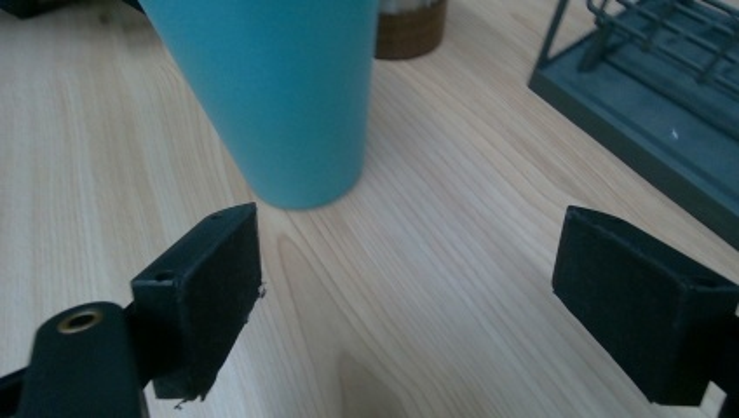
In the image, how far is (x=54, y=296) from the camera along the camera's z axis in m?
0.15

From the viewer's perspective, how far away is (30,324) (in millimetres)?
148

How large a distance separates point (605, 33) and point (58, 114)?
309 millimetres

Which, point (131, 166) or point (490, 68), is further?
point (490, 68)

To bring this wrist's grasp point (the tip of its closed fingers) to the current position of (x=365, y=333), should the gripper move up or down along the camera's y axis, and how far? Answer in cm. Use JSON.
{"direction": "down", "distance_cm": 4.1}

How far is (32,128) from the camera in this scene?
217 millimetres

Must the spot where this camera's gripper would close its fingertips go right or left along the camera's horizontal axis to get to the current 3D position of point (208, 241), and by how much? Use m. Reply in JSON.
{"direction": "left", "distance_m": 0.040}

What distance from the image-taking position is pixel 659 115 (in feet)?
0.60

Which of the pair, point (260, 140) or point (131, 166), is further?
point (131, 166)

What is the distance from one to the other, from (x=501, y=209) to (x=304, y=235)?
0.09m

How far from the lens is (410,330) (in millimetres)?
143

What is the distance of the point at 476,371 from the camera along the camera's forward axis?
133 millimetres

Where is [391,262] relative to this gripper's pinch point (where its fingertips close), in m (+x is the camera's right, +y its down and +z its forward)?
(0.001, 0.016, 0.048)

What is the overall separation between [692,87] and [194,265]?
0.763 ft

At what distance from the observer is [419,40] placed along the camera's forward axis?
24.3cm

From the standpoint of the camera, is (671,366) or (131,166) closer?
(671,366)

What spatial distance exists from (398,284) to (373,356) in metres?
0.03

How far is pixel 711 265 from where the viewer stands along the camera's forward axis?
6.17 inches

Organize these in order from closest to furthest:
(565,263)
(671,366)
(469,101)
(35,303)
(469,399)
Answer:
1. (671,366)
2. (565,263)
3. (469,399)
4. (35,303)
5. (469,101)

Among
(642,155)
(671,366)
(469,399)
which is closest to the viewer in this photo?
(671,366)

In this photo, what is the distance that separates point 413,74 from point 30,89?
0.24 metres

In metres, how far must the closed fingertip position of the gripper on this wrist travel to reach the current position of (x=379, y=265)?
0.05

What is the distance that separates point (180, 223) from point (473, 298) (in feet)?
0.44

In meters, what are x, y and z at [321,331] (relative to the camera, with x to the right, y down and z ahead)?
(-0.018, 0.047, 0.143)

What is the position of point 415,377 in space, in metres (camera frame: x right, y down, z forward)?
(0.016, 0.059, 0.133)

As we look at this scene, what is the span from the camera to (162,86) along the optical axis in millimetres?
237

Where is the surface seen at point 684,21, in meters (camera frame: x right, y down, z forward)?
(0.175, -0.104, 0.209)
